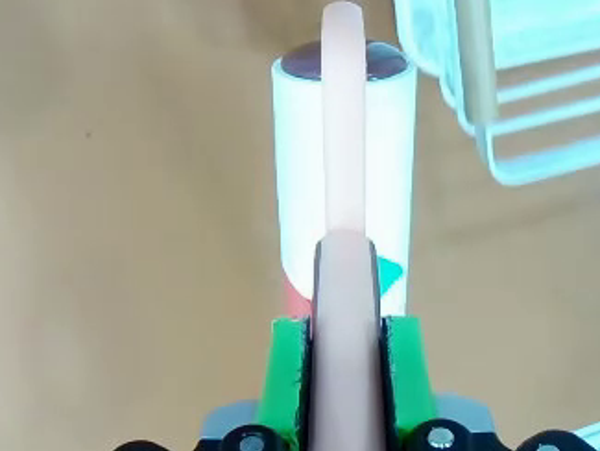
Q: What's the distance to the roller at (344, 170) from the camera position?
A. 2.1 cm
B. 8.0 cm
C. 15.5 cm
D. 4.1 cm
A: C
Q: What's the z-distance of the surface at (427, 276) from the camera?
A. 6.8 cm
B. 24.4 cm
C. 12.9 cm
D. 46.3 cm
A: D
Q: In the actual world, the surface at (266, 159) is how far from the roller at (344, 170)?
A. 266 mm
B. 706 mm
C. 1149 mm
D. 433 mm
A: A
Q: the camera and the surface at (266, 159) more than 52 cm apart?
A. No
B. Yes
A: A
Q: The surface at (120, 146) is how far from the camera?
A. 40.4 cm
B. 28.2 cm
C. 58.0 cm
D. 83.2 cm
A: A
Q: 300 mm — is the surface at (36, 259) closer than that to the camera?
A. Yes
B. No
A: B
